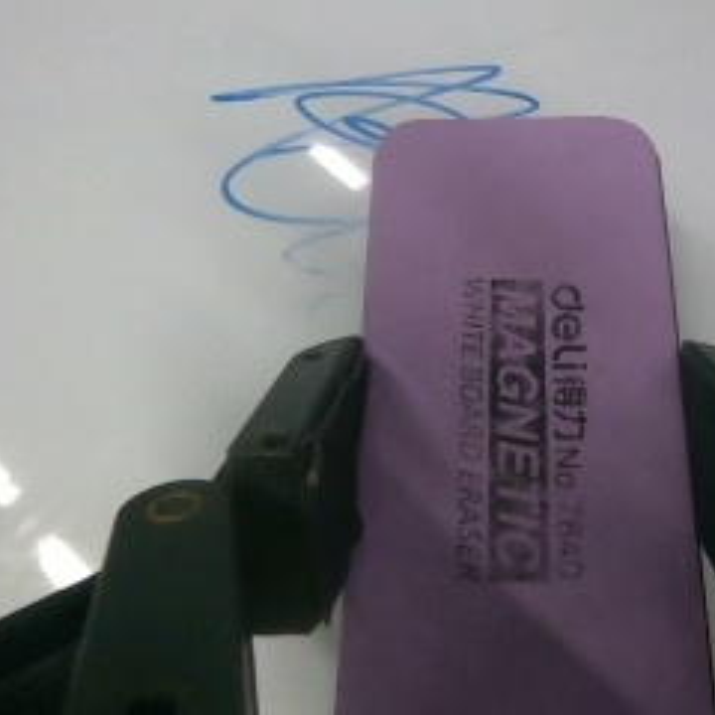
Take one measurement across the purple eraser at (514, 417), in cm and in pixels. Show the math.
Real size ≈ 4.2 cm
Opposite edges: (367, 417), (680, 417)
Apparent size = 680 - 367 = 313 px
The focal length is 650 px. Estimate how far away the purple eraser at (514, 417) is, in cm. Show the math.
Distance = focal length * real size / apparent size = 650 * 4.2 / 313 = 8.7 cm
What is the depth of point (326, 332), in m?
0.132
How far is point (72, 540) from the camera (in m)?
0.119
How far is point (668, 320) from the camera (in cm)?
9.1
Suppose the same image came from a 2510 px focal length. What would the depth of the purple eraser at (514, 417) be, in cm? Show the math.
Distance = focal length * real size / apparent size = 2510 * 4.2 / 313 = 33.7 cm
